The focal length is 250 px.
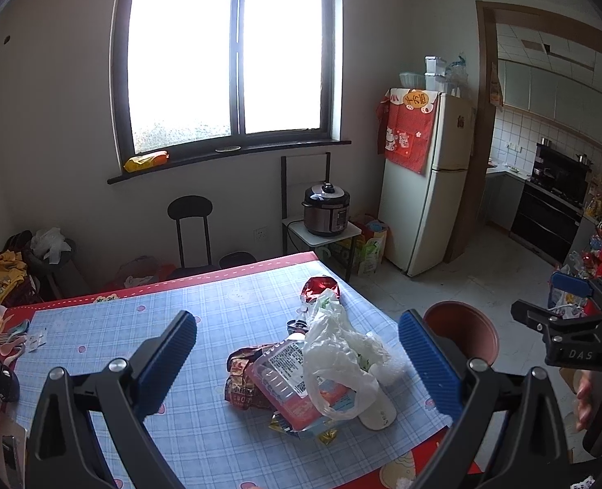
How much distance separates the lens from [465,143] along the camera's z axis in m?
1.38

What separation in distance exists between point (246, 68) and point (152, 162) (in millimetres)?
806

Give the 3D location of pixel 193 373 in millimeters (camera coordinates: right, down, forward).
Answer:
(-226, 271, 446)

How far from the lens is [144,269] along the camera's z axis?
128.7 cm

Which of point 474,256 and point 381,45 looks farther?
point 474,256

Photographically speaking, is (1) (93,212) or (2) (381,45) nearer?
(1) (93,212)

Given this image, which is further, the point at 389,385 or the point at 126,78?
the point at 126,78

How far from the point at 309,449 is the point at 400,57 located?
233.4 centimetres

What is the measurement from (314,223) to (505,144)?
3.29 m

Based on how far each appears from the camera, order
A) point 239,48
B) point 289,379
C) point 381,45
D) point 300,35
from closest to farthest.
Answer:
point 289,379
point 239,48
point 300,35
point 381,45

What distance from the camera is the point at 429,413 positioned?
346 millimetres

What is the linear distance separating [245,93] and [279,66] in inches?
11.98

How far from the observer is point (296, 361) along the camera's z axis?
34.5 centimetres

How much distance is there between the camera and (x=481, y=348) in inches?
22.25

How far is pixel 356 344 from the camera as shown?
34.2 centimetres

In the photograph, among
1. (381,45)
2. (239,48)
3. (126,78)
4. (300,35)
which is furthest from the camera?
(381,45)

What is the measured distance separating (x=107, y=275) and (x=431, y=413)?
5.598 ft

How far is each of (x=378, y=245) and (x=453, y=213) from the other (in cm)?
69.0

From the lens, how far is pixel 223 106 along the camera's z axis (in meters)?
1.31

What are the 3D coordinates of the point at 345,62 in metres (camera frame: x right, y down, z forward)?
(0.307, -1.239, 1.374)

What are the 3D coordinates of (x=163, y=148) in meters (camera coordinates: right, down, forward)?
(-0.793, -0.554, 1.225)

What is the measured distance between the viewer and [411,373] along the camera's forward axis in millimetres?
420

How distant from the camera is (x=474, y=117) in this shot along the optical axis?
132.9 centimetres
